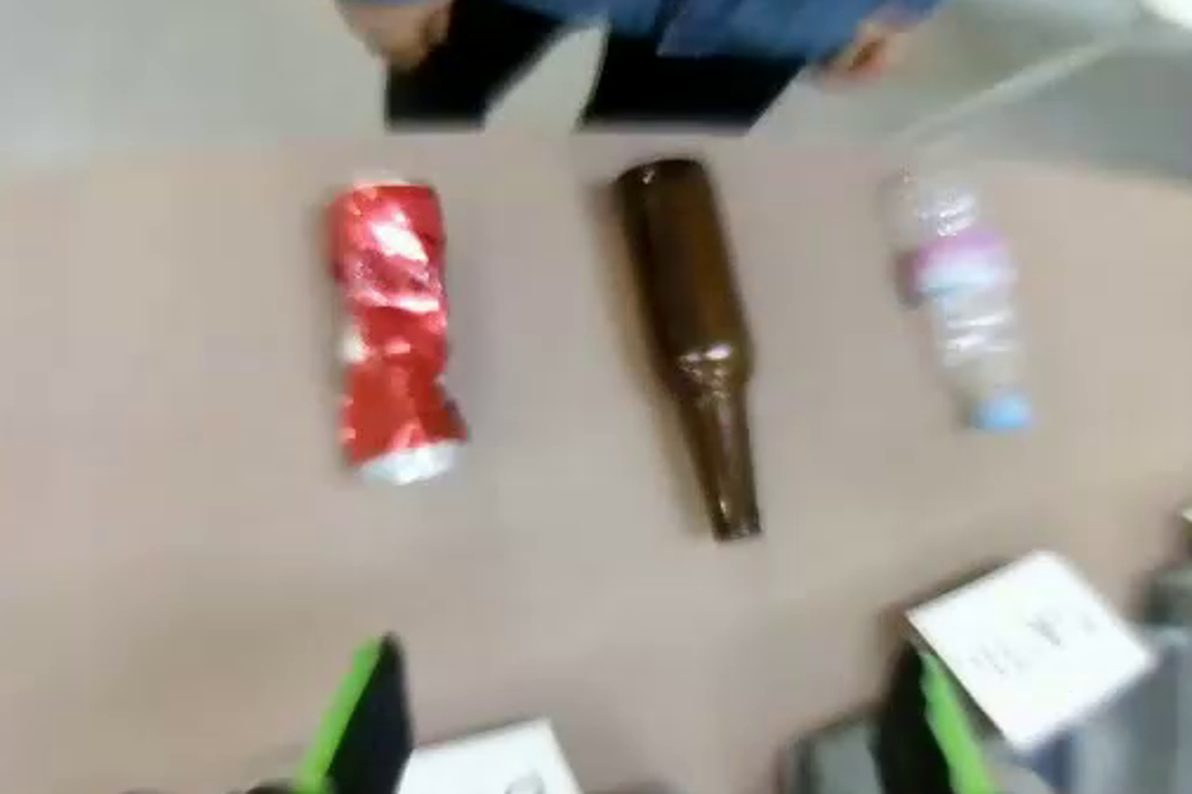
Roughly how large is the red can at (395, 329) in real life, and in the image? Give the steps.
Physical size ≈ 13.3 cm
Endpoints: (387, 181), (404, 482)
Size in the image = √((404 − 387)² + (482 − 181)²) = 301 px
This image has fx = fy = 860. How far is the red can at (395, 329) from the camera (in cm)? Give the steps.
Depth = focal length × physical size / size in the image = 860 × 13.3 / 301 = 38.0 cm
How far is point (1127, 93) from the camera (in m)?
2.076
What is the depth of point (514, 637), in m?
0.410
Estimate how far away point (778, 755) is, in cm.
45.7
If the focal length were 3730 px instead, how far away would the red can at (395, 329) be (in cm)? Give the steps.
Depth = focal length × physical size / size in the image = 3730 × 13.3 / 301 = 164.8 cm
